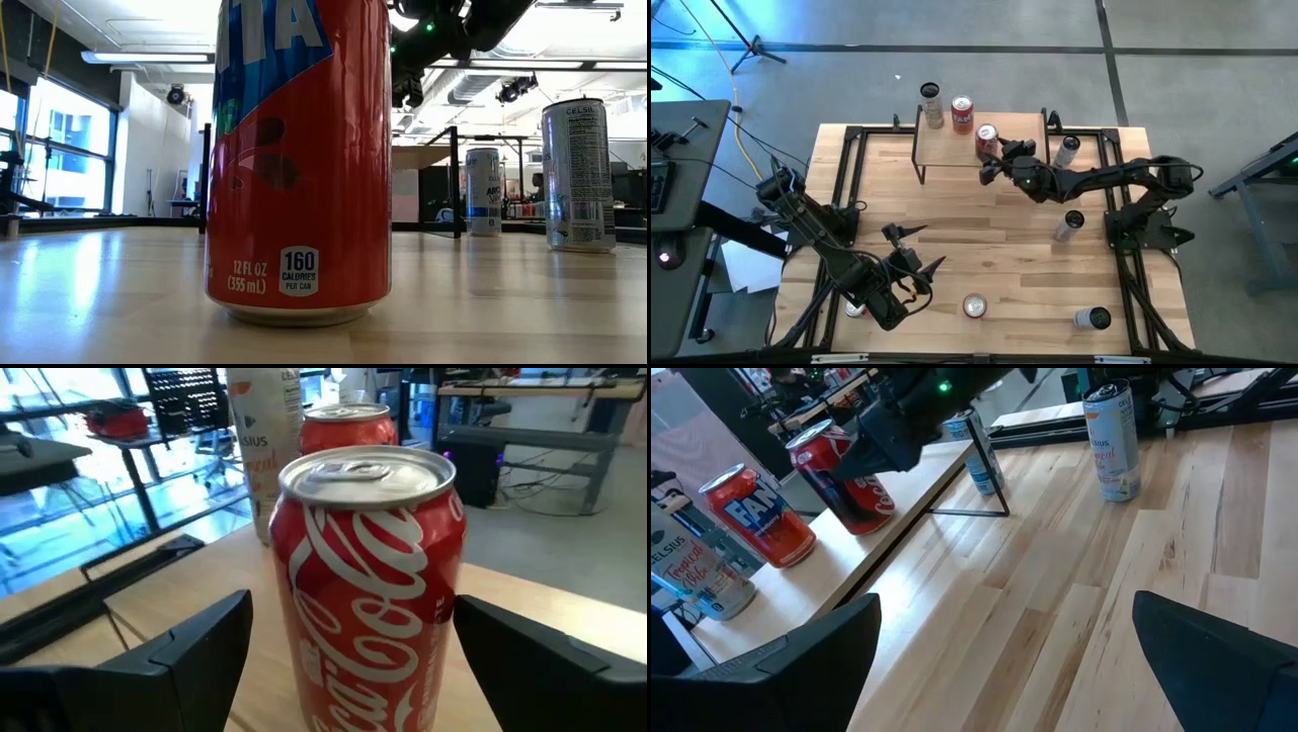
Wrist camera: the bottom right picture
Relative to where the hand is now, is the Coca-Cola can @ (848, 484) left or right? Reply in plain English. In this image, the Coca-Cola can @ (848, 484) sits on the gripper's left.
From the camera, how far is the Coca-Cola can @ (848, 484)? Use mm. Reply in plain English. By my estimate, the Coca-Cola can @ (848, 484) is 351 mm from the camera.
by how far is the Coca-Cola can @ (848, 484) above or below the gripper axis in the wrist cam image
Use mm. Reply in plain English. For the arm to point straight at the Coca-Cola can @ (848, 484), its up/down shift in the gripper's own frame is 4 mm up.
